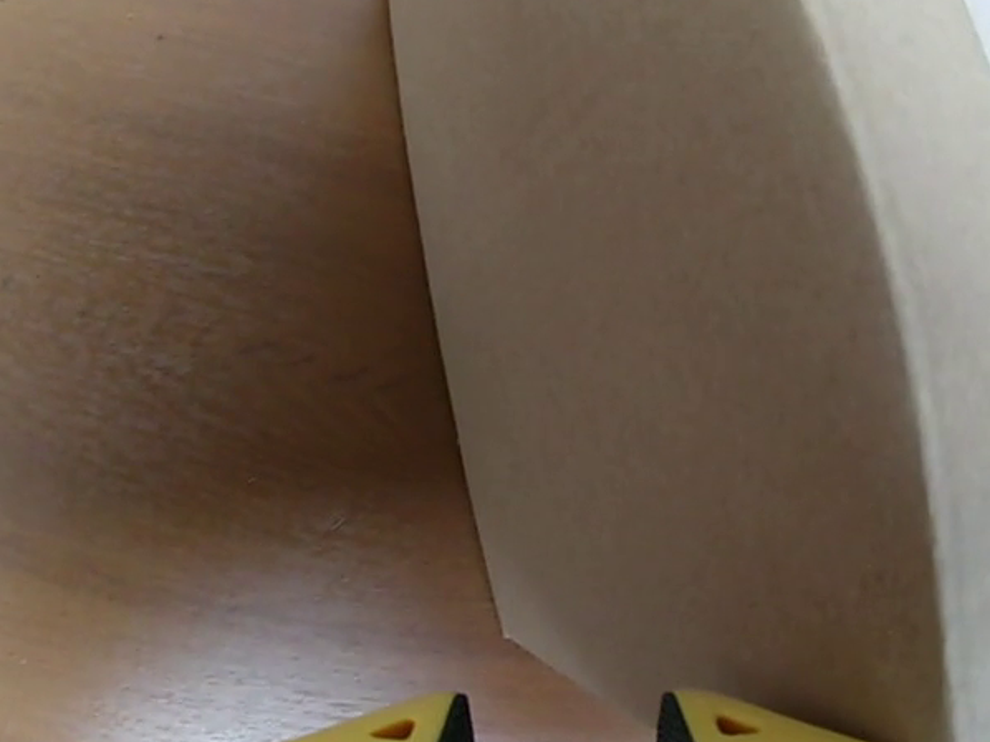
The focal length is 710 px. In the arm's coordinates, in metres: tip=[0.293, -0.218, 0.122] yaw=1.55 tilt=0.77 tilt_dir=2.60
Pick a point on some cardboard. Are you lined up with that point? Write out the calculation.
Cardboard: pixel (778, 232)
Where the gripper would land, going straight down: (404, 591)
Offset right in the image ≈ 0.007 m
Offset up in the image ≈ 0.060 m
Image right, in the arm's axes = (cos(yaw), sin(yaw)) = (cos(1.55), sin(1.55)) = (0.021, 1.000)
Image up, in the arm's axes = (-sin(yaw), cos(yaw)) = (-1.000, 0.021)
Move = offset right * image right + offset up * image up = 0.007 * (0.021, 1.000) + 0.060 * (-1.000, 0.021) = (-0.060, 0.008) m
Goal = tip + move = (0.293, -0.218) + (-0.060, 0.008) = (0.233, -0.210) m
Length of the move = sqrt((-0.060)^2 + 0.008^2) = 0.061 m
Lined up (within 0.02 m)? 0.061 >= 0.02, so no
